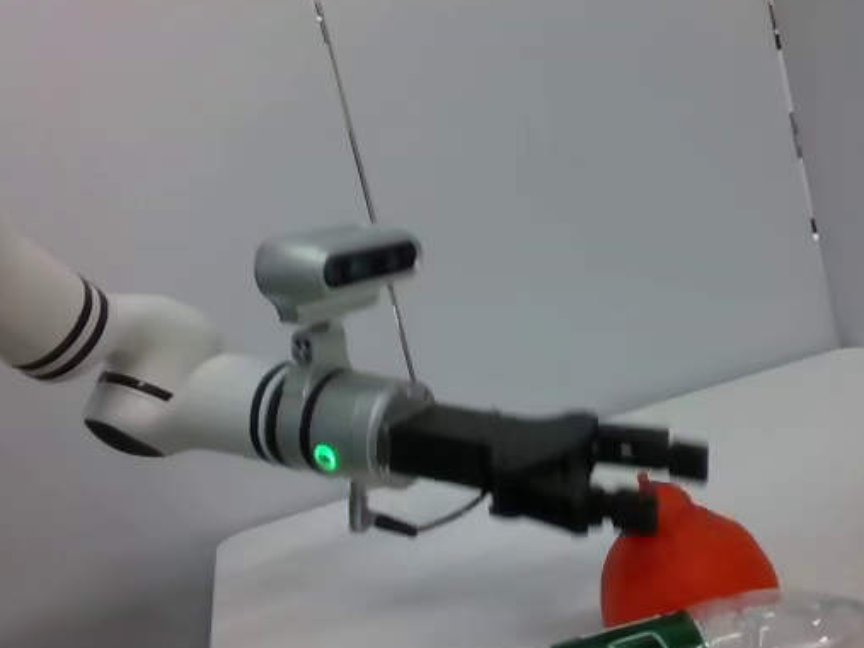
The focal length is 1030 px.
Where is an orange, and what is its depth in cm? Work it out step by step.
Location: (696, 565)
Endpoints: (608, 552), (752, 536)
Size in pixels = √((752 - 608)² + (552 - 536)²) = 145 px
Real size ≈ 6.7 cm
Distance = focal length · real size / size in pixels = 1030 · 6.7 / 145 = 47.6 cm
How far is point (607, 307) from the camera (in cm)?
92.5
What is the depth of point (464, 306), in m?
0.890
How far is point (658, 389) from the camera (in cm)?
94.4
